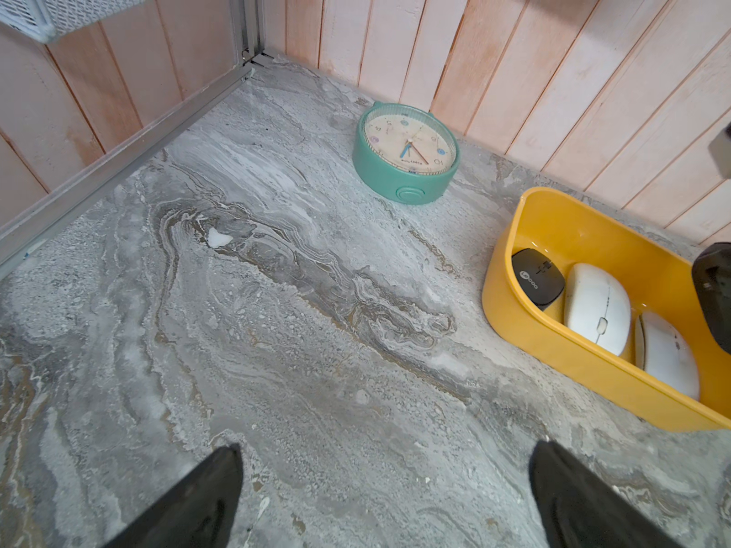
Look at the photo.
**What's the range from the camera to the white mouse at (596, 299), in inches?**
around 11.5 inches

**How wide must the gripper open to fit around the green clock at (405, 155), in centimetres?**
around 11.4 centimetres

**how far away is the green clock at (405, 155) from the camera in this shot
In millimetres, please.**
around 342 millimetres

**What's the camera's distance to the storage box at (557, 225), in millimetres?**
around 336 millimetres

